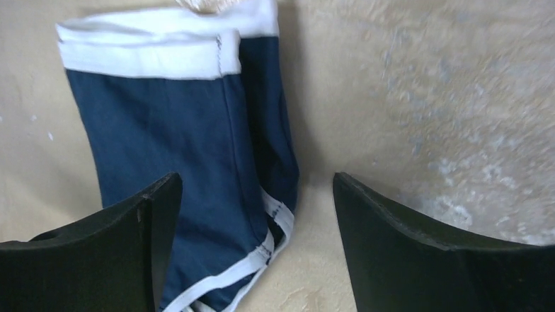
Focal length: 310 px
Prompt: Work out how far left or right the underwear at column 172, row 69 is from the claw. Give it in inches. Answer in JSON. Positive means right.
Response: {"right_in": -1.7}

